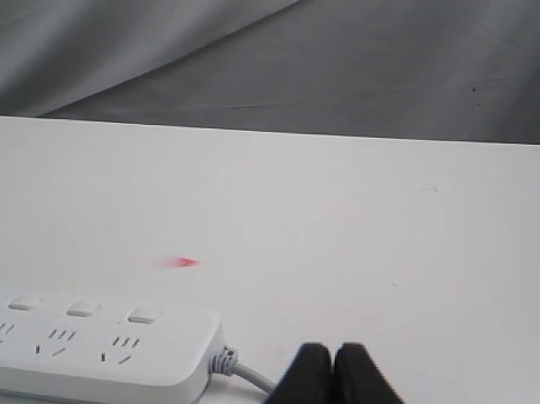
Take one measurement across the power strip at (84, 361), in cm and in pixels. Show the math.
Real size ≈ 6.9 cm
Endpoints: (80, 403), (91, 299)
Apparent size = √((91 − 80)² + (403 − 299)²) = 105 px
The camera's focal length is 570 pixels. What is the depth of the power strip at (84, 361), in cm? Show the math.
Depth = focal length × real size / apparent size = 570 × 6.9 / 105 = 37.5 cm
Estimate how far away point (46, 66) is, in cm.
121.4
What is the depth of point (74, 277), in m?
0.46
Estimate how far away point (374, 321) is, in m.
0.41
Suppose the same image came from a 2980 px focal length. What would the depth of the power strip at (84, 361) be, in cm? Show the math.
Depth = focal length × real size / apparent size = 2980 × 6.9 / 105 = 195.8 cm
